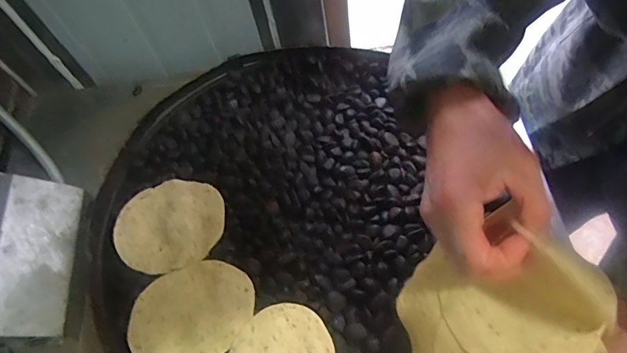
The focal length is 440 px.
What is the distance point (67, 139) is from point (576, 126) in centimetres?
73.3

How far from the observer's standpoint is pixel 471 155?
0.288 meters

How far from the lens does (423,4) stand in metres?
0.357

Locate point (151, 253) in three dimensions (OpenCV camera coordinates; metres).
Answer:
(-0.200, 0.097, 0.573)

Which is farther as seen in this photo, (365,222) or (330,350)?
(365,222)

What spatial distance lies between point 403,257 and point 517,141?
276 millimetres

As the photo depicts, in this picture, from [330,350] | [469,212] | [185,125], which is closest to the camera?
[469,212]

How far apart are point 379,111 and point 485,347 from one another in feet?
1.232

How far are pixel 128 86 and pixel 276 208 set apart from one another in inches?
15.17

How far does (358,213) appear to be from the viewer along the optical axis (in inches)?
22.05

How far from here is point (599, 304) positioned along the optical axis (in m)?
0.325

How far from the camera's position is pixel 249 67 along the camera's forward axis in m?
0.686

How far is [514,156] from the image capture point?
28.0 cm

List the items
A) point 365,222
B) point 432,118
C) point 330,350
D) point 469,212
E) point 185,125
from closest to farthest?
point 469,212
point 432,118
point 330,350
point 365,222
point 185,125

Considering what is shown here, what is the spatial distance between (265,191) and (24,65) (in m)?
0.459

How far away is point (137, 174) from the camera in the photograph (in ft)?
2.012

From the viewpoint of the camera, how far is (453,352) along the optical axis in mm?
359

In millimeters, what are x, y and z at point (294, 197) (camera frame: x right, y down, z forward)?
(-23, 28, 583)

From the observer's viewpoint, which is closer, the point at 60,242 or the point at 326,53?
the point at 60,242

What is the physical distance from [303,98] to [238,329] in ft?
1.103

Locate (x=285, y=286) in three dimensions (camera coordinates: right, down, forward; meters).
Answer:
(-0.032, 0.131, 0.526)

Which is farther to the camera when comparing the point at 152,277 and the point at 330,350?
the point at 152,277

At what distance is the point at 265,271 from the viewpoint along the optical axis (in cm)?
53.9
